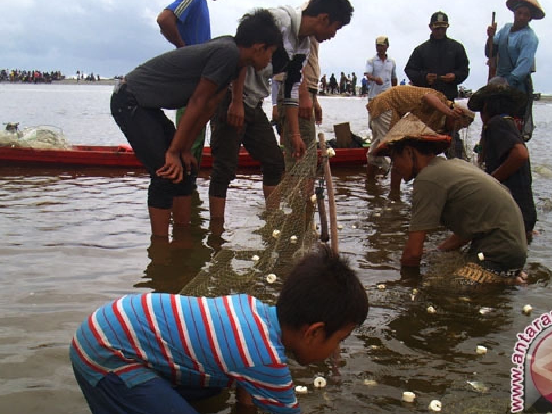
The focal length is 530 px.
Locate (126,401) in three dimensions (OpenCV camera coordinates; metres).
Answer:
(-0.57, 0.74, 2.07)

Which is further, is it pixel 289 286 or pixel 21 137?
pixel 21 137

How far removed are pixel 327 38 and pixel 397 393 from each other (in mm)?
3461

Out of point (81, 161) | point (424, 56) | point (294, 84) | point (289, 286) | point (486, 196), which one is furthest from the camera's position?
point (81, 161)

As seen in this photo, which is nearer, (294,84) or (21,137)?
(294,84)

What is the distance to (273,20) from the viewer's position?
3.99m

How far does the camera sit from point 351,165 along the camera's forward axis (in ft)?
34.1

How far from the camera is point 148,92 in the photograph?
4134 mm

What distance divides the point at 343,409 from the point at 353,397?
122 mm

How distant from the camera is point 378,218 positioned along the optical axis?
636cm

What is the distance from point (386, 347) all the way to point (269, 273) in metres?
1.22

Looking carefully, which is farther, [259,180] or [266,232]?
[259,180]

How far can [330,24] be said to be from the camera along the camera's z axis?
16.0 feet

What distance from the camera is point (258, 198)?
7.58 m

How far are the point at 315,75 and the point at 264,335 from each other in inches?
183

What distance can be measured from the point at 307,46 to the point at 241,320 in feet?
12.3

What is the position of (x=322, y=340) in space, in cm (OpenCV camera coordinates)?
(18, 51, 203)

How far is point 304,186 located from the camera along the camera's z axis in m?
4.34

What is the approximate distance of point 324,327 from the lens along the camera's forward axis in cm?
198

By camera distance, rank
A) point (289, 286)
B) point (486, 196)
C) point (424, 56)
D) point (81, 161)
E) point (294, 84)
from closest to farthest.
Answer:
1. point (289, 286)
2. point (486, 196)
3. point (294, 84)
4. point (424, 56)
5. point (81, 161)

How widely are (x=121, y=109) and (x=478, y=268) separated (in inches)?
118

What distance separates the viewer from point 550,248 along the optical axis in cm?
528

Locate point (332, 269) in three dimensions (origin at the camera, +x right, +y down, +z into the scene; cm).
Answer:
(21, 23, 199)
